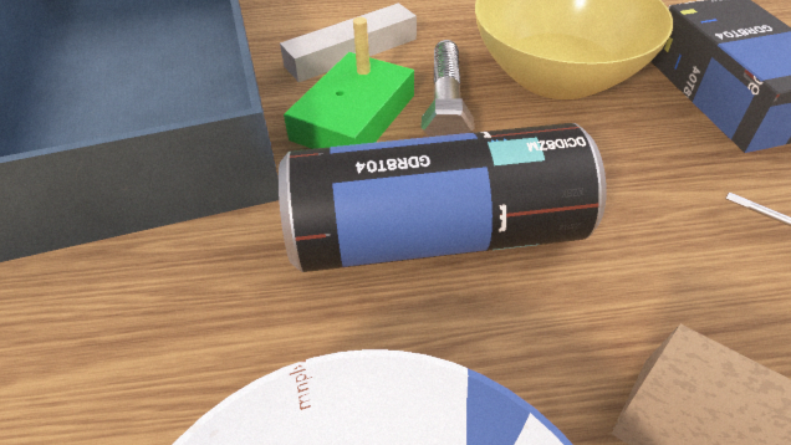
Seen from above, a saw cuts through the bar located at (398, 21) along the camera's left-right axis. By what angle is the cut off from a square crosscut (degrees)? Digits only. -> 58
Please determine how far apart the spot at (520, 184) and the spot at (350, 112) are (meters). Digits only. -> 0.12
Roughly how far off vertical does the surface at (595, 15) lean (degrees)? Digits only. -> 35
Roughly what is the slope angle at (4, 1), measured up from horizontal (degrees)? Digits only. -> 90
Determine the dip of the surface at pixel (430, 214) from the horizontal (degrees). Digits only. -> 58
